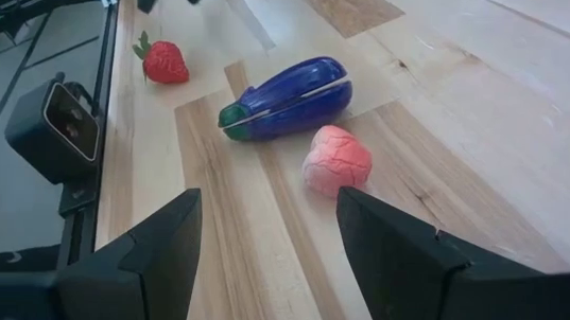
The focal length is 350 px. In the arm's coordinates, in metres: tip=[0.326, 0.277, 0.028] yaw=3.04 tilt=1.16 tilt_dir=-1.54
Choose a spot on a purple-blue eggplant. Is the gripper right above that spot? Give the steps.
Purple-blue eggplant: pixel (298, 101)
Going straight down, the gripper lands at: (297, 263)
Error right in the image ≈ 0.013 m
Error up in the image ≈ 0.075 m
Image right, in the arm's axes = (cos(yaw), sin(yaw)) = (cos(3.04), sin(3.04)) = (-0.995, 0.101)
Image up, in the arm's axes = (-sin(yaw), cos(yaw)) = (-0.101, -0.995)
Move = error right × image right + error up × image up = 0.013 × (-0.995, 0.101) + 0.075 × (-0.101, -0.995) = (-0.021, -0.073) m
New position = tip + move = (0.326, 0.277) + (-0.021, -0.073) = (0.305, 0.204) m
Length of the move = √((-0.021)² + (-0.073)²) = 0.076 m
Lined up (within 0.02 m)? 0.076 ≥ 0.02, so no
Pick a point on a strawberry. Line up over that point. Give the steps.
Strawberry: pixel (165, 68)
Going straight down, the gripper lands at: (297, 263)
Error right in the image ≈ -0.079 m
Error up in the image ≈ 0.157 m
Image right, in the arm's axes = (cos(yaw), sin(yaw)) = (cos(3.04), sin(3.04)) = (-0.995, 0.101)
Image up, in the arm's axes = (-sin(yaw), cos(yaw)) = (-0.101, -0.995)
Move = error right × image right + error up × image up = -0.079 × (-0.995, 0.101) + 0.157 × (-0.101, -0.995) = (0.063, -0.164) m
New position = tip + move = (0.326, 0.277) + (0.063, -0.164) = (0.389, 0.113) m
Length of the move = √(0.063² + (-0.164)²) = 0.176 m
Lined up before moving (within 0.02 m)? 0.176 ≥ 0.02, so no
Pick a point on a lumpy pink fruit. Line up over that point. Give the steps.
Lumpy pink fruit: pixel (337, 164)
Going straight down, the gripper lands at: (297, 263)
Error right in the image ≈ 0.023 m
Error up in the image ≈ 0.029 m
Image right, in the arm's axes = (cos(yaw), sin(yaw)) = (cos(3.04), sin(3.04)) = (-0.995, 0.101)
Image up, in the arm's axes = (-sin(yaw), cos(yaw)) = (-0.101, -0.995)
Move = error right × image right + error up × image up = 0.023 × (-0.995, 0.101) + 0.029 × (-0.101, -0.995) = (-0.026, -0.027) m
New position = tip + move = (0.326, 0.277) + (-0.026, -0.027) = (0.300, 0.250) m
Length of the move = √((-0.026)² + (-0.027)²) = 0.037 m
Lined up before moving (within 0.02 m)? 0.037 ≥ 0.02, so no
